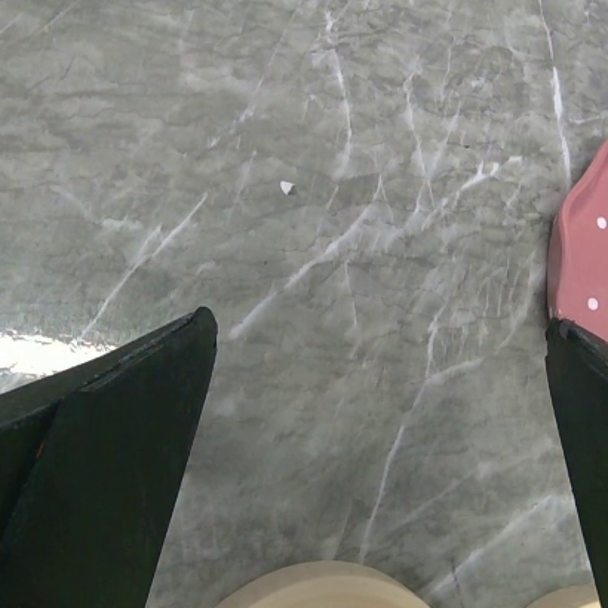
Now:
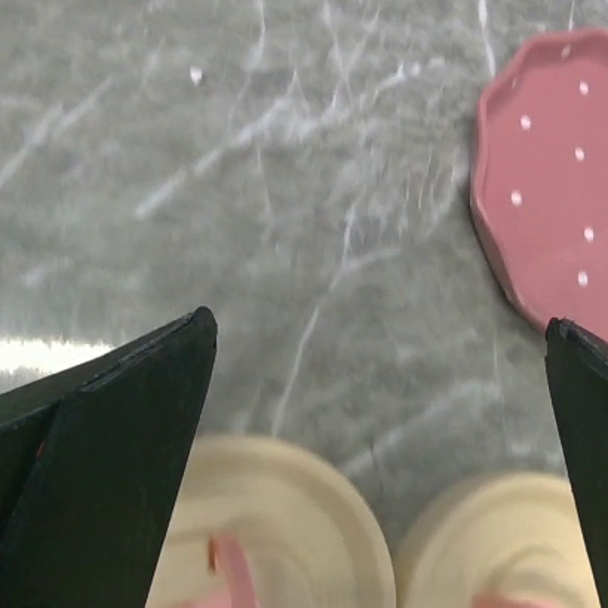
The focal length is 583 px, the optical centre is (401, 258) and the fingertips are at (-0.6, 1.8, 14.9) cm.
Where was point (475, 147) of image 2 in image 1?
[554, 251]
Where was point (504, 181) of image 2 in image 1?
[583, 286]
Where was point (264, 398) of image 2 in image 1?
[353, 521]
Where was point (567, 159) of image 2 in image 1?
out of view
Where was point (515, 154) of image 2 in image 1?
[592, 257]
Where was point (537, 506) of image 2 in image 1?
out of view
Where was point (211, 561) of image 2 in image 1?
out of view
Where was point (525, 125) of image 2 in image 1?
[602, 225]
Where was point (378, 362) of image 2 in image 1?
[460, 478]
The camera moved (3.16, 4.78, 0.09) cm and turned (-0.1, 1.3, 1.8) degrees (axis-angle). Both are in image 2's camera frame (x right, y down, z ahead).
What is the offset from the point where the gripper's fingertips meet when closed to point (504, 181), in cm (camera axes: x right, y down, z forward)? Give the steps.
In image 1: (583, 286)
Lens distortion: small
With the camera's turn undone = (583, 286) rotated by (0.1, -1.3, -1.8) degrees = (569, 279)
Parallax in y = 279 - 181 = 98 px
Pixels from centre = 279 - 258 = 21 px
Depth = (focal length * move down - pixels from centre * move ahead) / parallax = (583 * 4.78 - 21 * 0.09) / 98 = (2786.74 - 1.89) / 98 = 2784.85 / 98 = 28.4 cm
Right of the camera = (x - centre x) * depth / focal length = (504 - 401) * 28.4 / 583 = 5.0 cm
Down from the camera = (y - centre y) * depth / focal length = (181 - 258) * 28.4 / 583 = -3.8 cm
Offset = (right, down, depth) - fingertips = (5.0, -3.8, 28.4) - (-0.6, 1.8, 14.9) = (5.6, -5.6, 13.5) cm
Would closing now pinch that exact spot? no
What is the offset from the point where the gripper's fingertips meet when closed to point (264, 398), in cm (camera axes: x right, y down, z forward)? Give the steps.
In image 1: (353, 521)
Lens distortion: small
With the camera's turn undone = (353, 521) rotated by (0.1, -1.3, -1.8) degrees = (348, 522)
Parallax in y = 522 - 398 = 124 px
Pixels from centre = 522 - 258 = 264 px
Depth = (focal length * move down - pixels from centre * move ahead) / parallax = (583 * 4.78 - 264 * 0.09) / 124 = (2786.74 - 23.76) / 124 = 2762.98 / 124 = 22.3 cm
Right of the camera = (x - centre x) * depth / focal length = (264 - 401) * 22.3 / 583 = -5.2 cm
Down from the camera = (y - centre y) * depth / focal length = (398 - 258) * 22.3 / 583 = 5.4 cm
Offset = (right, down, depth) - fingertips = (-5.2, 5.4, 22.3) - (-0.6, 1.8, 14.9) = (-4.6, 3.6, 7.4) cm
Would closing now pinch that exact spot? no
